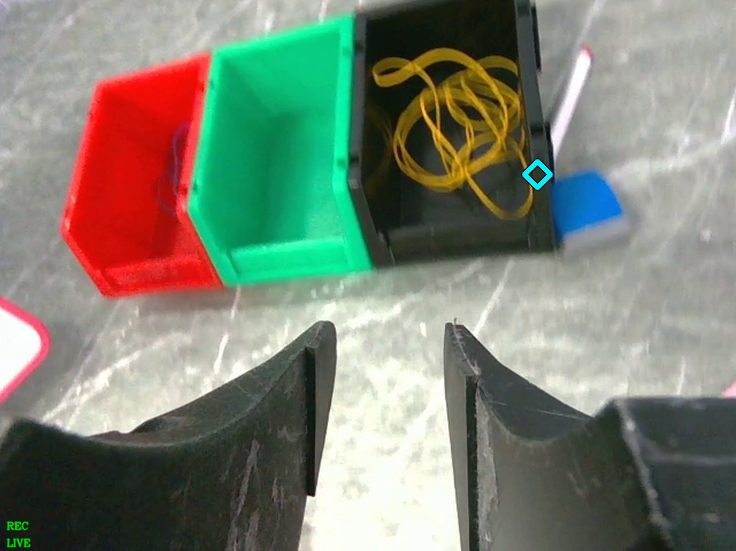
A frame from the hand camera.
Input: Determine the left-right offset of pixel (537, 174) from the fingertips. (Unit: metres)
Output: 0.079 meters right
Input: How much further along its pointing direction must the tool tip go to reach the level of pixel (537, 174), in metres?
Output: 0.147 meters
